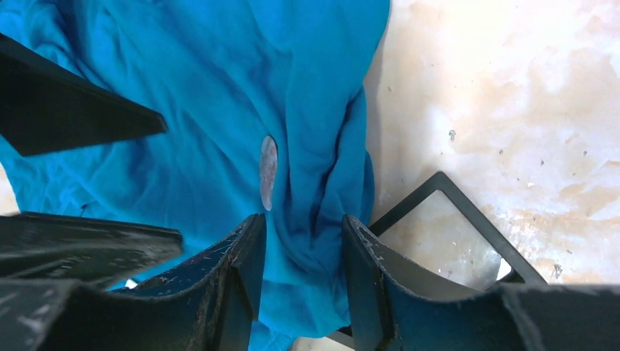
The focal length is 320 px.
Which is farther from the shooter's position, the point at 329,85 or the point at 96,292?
the point at 329,85

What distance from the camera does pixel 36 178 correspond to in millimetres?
282

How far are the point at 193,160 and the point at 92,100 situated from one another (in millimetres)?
78

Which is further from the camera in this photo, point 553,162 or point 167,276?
point 553,162

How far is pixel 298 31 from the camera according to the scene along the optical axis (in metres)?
0.18

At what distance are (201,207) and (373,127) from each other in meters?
0.13

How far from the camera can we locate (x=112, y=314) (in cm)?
3.6

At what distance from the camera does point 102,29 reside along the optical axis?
10.53 inches

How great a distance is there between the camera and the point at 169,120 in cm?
24.2

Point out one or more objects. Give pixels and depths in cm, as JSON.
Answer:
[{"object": "garment", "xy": [314, 183], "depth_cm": 16.1}]

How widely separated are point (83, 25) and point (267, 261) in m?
0.27

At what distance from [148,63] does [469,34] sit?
232 millimetres

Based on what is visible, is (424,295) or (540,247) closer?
(424,295)

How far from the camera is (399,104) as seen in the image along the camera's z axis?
0.18 m

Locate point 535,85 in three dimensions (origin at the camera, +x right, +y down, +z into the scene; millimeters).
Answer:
(116, -47, 160)

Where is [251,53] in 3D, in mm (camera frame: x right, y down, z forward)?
(-39, -82, 209)

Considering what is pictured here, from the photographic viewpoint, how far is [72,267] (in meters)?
0.11

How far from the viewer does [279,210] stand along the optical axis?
15.8 centimetres
